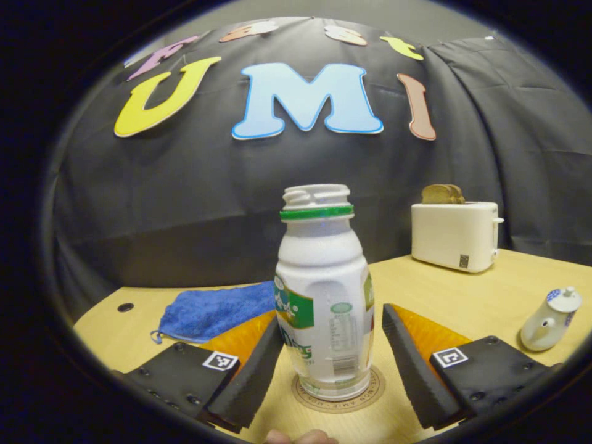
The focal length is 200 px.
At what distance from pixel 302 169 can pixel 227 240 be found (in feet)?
0.839

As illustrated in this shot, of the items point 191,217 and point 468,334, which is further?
point 191,217

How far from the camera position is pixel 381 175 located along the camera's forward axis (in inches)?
19.24

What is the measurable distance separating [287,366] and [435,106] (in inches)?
37.30

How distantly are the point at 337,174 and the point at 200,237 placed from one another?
372 mm

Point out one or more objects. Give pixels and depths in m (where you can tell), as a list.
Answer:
- coaster [341, 404]
- bottle [324, 296]: 0.085 m

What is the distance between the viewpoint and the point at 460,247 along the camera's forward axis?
0.334 meters

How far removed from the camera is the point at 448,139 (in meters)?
0.527

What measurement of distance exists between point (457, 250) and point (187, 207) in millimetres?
643

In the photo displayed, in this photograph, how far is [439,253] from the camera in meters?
0.396

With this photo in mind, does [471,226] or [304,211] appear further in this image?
[471,226]

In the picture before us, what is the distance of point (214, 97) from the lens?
0.393 meters

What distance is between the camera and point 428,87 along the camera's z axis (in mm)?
488

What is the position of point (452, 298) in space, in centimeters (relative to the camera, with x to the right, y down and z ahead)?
(27.0, 15.8, 24.9)

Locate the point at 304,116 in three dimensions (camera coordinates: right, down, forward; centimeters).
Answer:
(0.8, -29.9, 43.5)

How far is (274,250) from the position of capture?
473mm

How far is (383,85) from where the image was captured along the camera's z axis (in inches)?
18.02

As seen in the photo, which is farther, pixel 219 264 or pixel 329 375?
pixel 219 264
